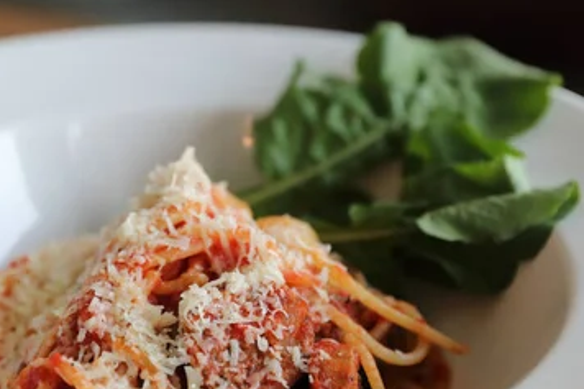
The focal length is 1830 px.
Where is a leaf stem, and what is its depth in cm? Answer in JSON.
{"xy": [315, 168], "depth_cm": 51.5}
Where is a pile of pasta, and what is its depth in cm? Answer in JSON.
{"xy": [187, 347], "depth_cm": 42.9}
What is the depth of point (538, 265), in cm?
46.3
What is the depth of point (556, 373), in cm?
39.8
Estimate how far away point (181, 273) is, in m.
0.455
